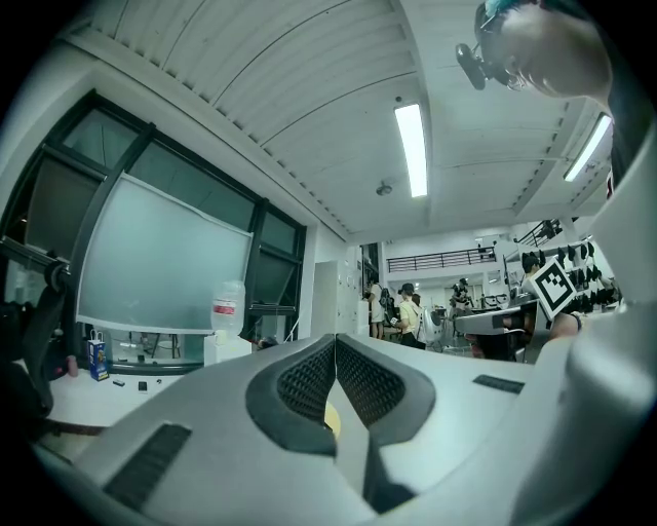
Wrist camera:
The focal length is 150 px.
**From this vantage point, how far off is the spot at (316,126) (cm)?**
129

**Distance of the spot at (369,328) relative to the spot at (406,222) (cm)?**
231

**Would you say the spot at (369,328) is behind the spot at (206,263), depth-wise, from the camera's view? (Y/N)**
Y.

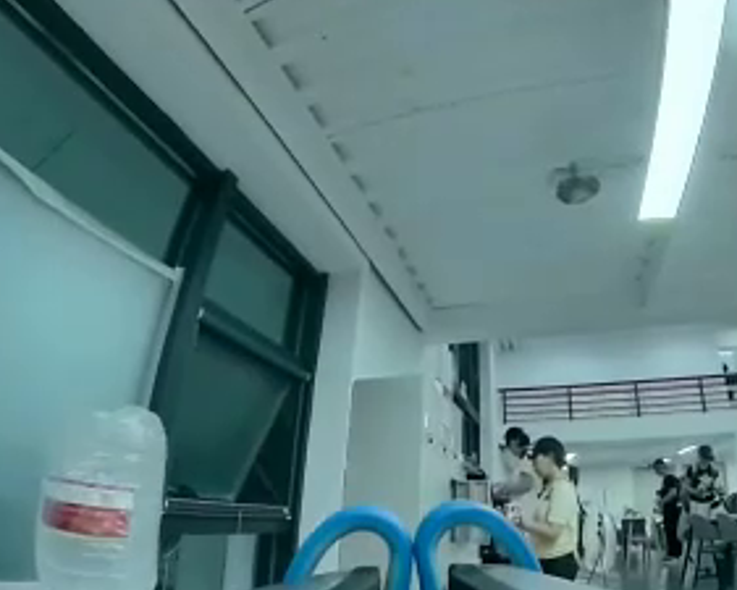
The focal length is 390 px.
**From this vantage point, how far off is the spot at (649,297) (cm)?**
262

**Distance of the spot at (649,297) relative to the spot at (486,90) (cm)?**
206

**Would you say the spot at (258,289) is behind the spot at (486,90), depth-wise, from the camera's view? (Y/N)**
Y.

